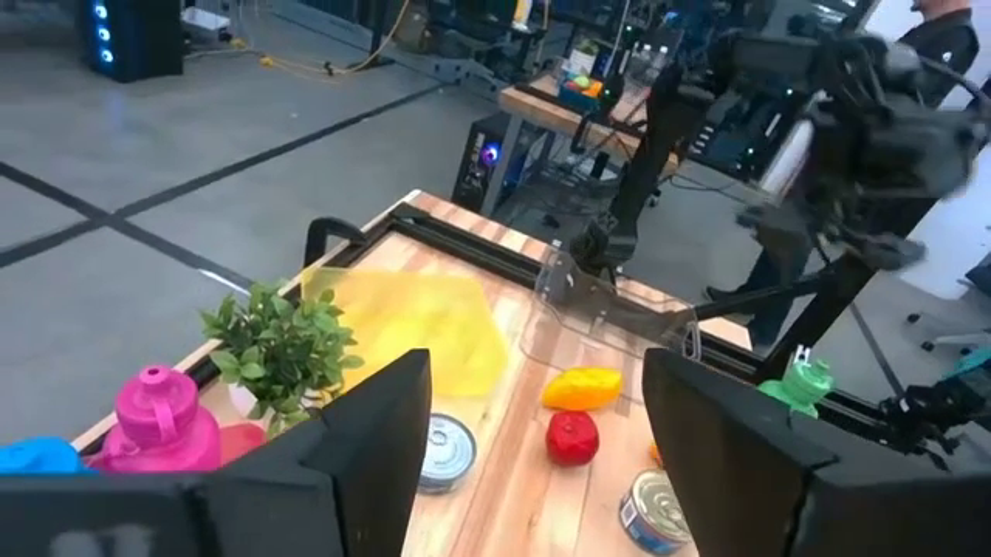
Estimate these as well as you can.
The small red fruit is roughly 6.3 cm across.
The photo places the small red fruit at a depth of 59.8 cm.
